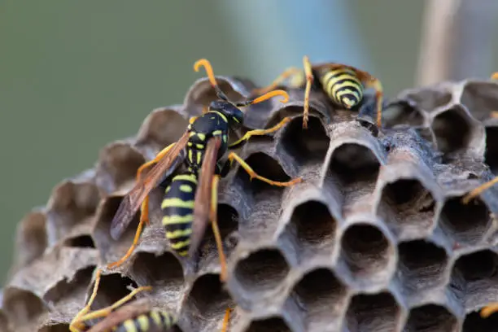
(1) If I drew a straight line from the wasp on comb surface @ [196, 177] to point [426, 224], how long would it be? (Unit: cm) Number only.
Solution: 2.2
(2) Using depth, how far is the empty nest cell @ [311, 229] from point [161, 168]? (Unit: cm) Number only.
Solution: 1.6
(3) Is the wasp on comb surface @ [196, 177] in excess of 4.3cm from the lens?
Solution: Yes.
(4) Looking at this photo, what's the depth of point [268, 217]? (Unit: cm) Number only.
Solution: 8.8
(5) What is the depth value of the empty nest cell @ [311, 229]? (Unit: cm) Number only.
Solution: 8.8
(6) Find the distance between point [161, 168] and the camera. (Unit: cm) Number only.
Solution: 9.3
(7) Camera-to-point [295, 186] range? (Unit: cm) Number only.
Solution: 8.8
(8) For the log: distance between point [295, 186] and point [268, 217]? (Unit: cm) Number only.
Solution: 0.4
